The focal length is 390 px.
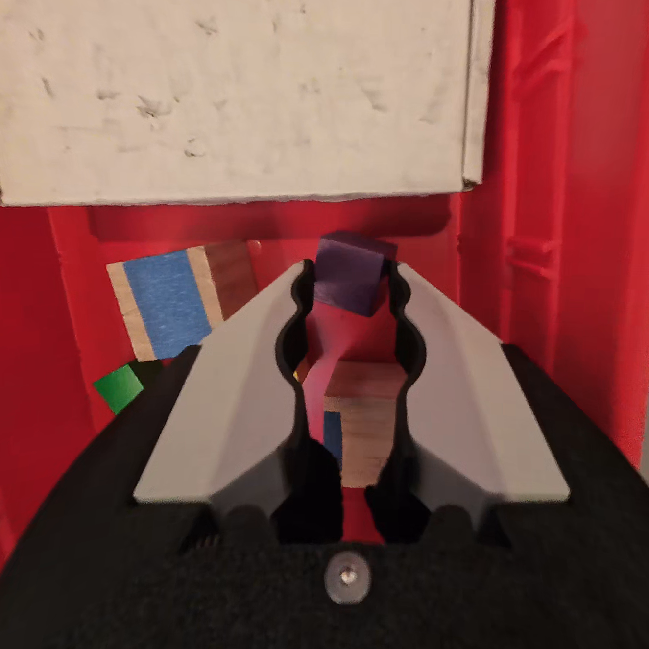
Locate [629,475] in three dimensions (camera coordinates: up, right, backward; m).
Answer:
(-0.025, 0.051, -0.063)

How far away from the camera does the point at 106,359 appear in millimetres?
205

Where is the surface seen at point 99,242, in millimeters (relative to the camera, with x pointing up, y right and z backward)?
(39, -102, -189)

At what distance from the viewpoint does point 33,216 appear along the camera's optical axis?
0.181 metres

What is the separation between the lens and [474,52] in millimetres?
98

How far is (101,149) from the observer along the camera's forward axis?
0.405 ft

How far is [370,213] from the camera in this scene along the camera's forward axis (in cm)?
16.6

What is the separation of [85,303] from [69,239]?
0.100ft

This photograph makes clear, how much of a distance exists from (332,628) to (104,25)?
0.150m

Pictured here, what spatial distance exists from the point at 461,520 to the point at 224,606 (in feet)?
0.111

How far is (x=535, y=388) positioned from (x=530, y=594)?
42 millimetres

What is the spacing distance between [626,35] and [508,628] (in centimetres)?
9.3

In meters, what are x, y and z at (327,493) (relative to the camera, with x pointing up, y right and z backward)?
(-0.077, 0.003, -0.187)

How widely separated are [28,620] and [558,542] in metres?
0.070

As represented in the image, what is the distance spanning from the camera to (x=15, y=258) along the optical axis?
17.4cm

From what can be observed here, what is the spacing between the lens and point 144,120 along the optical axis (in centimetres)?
11.9

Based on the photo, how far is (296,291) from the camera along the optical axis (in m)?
0.117

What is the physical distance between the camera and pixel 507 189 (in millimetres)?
111
